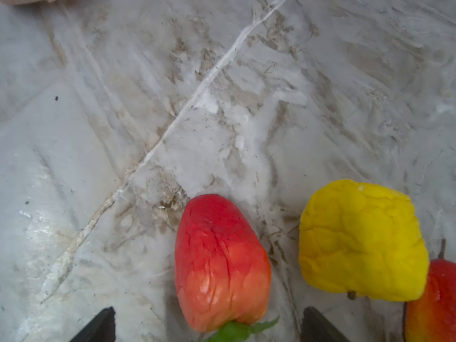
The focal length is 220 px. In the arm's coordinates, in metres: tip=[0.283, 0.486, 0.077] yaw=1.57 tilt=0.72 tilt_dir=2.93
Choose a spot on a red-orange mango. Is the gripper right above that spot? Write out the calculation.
Red-orange mango: pixel (453, 315)
Going straight down, the gripper lands at: (201, 311)
Gap right in the image ≈ 0.163 m
Gap up in the image ≈ -0.013 m
Image right, in the arm's axes = (cos(yaw), sin(yaw)) = (cos(1.57), sin(1.57)) = (0.001, 1.000)
Image up, in the arm's axes = (-sin(yaw), cos(yaw)) = (-1.000, 0.001)
Move = gap right · image right + gap up · image up = 0.163 · (0.001, 1.000) + (-0.013) · (-1.000, 0.001) = (0.013, 0.163) m
New position = tip + move = (0.283, 0.486) + (0.013, 0.163) = (0.296, 0.649) m
Length of the move = √(0.013² + 0.163²) = 0.164 m
Lined up (within 0.02 m)? 0.164 ≥ 0.02, so no
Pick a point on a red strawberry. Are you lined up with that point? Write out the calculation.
Red strawberry: pixel (219, 261)
Going straight down, the gripper lands at: (201, 311)
Gap right in the image ≈ 0.008 m
Gap up in the image ≈ 0.021 m
Image right, in the arm's axes = (cos(yaw), sin(yaw)) = (cos(1.57), sin(1.57)) = (0.001, 1.000)
Image up, in the arm's axes = (-sin(yaw), cos(yaw)) = (-1.000, 0.001)
Move = gap right · image right + gap up · image up = 0.008 · (0.001, 1.000) + 0.021 · (-1.000, 0.001) = (-0.021, 0.008) m
New position = tip + move = (0.283, 0.486) + (-0.021, 0.008) = (0.262, 0.494) m
Length of the move = √((-0.021)² + 0.008²) = 0.022 m
Lined up (within 0.02 m)? 0.022 ≥ 0.02, so no
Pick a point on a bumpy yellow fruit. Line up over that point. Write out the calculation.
Bumpy yellow fruit: pixel (362, 241)
Going straight down, the gripper lands at: (201, 311)
Gap right in the image ≈ 0.079 m
Gap up in the image ≈ 0.030 m
Image right, in the arm's axes = (cos(yaw), sin(yaw)) = (cos(1.57), sin(1.57)) = (0.001, 1.000)
Image up, in the arm's axes = (-sin(yaw), cos(yaw)) = (-1.000, 0.001)
Move = gap right · image right + gap up · image up = 0.079 · (0.001, 1.000) + 0.030 · (-1.000, 0.001) = (-0.030, 0.079) m
New position = tip + move = (0.283, 0.486) + (-0.030, 0.079) = (0.253, 0.565) m
Length of the move = √((-0.030)² + 0.079²) = 0.085 m
Lined up before moving (within 0.02 m)? 0.085 ≥ 0.02, so no
